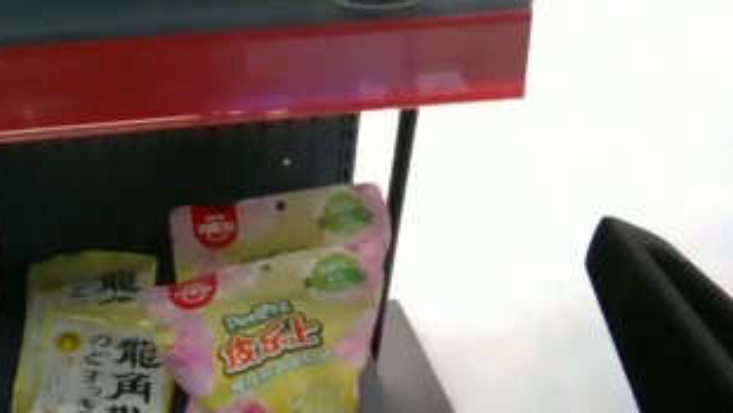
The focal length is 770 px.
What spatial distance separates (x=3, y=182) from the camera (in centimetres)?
73.0

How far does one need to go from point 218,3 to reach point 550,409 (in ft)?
3.85

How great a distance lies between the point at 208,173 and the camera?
0.79 metres

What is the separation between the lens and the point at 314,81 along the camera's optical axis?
1.210 ft

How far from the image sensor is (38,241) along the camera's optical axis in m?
0.78

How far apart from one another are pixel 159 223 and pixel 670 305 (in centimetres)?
74.2

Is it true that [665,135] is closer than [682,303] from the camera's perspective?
No

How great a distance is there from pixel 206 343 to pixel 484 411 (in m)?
0.89

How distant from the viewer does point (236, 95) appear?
0.36m

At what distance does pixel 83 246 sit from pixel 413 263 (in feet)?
2.92

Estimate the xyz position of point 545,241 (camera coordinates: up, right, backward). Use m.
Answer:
(-0.077, 0.358, -1.681)

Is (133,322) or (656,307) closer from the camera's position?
(656,307)

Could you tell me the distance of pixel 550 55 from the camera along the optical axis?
2.15 metres

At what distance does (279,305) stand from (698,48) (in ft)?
6.47

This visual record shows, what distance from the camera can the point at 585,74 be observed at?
2.11 m

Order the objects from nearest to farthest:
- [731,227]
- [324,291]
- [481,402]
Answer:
[324,291]
[481,402]
[731,227]

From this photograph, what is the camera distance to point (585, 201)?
178.4cm

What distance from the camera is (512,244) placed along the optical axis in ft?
5.46

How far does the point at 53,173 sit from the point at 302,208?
29.1 cm

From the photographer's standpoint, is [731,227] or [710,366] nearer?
[710,366]

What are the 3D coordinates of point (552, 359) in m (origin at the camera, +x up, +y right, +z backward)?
(-0.280, 0.328, -1.460)

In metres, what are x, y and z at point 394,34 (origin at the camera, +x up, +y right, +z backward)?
(0.079, 0.011, -0.374)

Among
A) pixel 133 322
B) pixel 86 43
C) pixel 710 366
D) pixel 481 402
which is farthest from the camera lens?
pixel 481 402
